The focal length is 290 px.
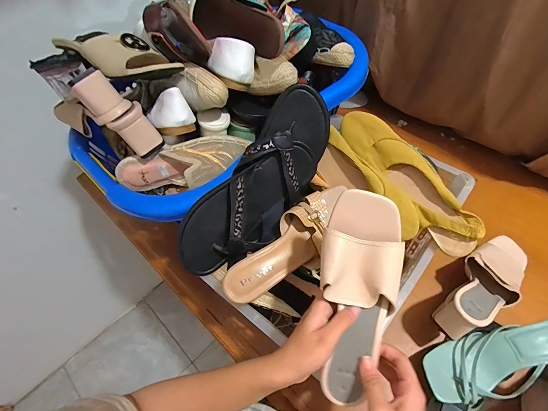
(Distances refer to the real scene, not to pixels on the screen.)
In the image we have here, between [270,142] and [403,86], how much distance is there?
1.625 ft

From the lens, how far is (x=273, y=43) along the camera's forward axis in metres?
0.499

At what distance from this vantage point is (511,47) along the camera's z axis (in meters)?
0.499

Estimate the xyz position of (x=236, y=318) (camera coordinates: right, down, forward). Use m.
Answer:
(-0.072, 0.227, 0.574)

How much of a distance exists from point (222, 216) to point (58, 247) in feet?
3.607

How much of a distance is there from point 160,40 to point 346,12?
0.561 metres

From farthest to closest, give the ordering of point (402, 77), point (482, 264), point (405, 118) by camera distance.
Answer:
point (405, 118), point (402, 77), point (482, 264)

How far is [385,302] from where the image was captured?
0.317m

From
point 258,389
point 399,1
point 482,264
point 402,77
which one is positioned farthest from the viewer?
point 402,77

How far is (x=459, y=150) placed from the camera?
0.733 m

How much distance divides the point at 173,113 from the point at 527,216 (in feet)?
2.464

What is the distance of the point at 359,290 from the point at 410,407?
0.118 metres

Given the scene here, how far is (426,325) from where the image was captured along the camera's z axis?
51.4 cm

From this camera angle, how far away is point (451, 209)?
0.433 meters

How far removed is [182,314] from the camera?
4.633 ft

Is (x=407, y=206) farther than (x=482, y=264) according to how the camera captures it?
No

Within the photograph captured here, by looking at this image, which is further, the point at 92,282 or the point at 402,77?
the point at 92,282

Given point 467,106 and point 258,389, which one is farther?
point 467,106

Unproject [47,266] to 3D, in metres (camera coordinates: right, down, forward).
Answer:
(-0.911, 0.252, 1.227)

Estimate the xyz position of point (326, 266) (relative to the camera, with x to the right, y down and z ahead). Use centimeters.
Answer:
(5.7, 6.7, 30.7)

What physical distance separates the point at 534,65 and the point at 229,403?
716 millimetres

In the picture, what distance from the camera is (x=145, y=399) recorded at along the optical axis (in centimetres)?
34.7

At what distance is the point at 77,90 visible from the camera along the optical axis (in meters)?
0.424
